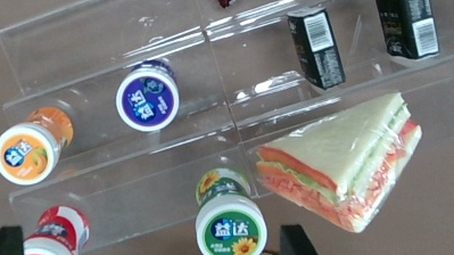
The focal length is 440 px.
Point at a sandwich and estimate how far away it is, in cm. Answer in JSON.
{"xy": [336, 166], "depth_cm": 32.2}
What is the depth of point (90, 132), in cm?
56.3
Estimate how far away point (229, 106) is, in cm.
55.6
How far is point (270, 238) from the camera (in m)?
0.59
